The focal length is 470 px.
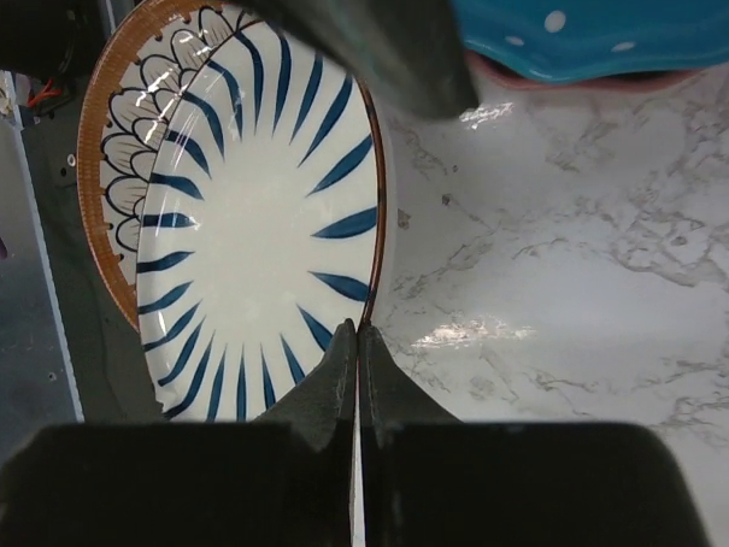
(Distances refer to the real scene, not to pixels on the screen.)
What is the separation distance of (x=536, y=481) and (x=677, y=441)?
215 mm

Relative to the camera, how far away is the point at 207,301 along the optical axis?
0.754ft

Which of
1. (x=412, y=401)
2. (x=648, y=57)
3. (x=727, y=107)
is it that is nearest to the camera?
(x=412, y=401)

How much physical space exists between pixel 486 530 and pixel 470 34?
18.4 centimetres

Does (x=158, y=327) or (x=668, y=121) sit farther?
(x=158, y=327)

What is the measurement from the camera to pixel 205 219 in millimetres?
238

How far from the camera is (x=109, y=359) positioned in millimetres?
353

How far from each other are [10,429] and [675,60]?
55.4 centimetres

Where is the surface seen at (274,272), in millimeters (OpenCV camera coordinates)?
(-38, 0, 199)

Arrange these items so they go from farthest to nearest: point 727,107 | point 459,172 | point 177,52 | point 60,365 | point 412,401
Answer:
point 60,365 > point 177,52 > point 459,172 > point 727,107 > point 412,401

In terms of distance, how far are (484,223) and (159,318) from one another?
174 millimetres

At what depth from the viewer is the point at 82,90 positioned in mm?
310

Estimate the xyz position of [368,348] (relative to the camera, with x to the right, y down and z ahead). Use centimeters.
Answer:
(0.1, 1.9, 12.1)

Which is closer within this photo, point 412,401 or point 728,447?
point 412,401

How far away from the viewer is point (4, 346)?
414 millimetres

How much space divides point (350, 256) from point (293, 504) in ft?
0.420

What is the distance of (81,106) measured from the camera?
31.2cm

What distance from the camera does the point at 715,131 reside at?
0.177 meters

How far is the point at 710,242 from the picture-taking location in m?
0.183

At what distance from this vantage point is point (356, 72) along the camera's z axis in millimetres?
62

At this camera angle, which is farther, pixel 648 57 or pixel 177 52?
pixel 177 52

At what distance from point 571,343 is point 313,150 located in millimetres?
142

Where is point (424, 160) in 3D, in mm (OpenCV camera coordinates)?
(29, -55, 228)
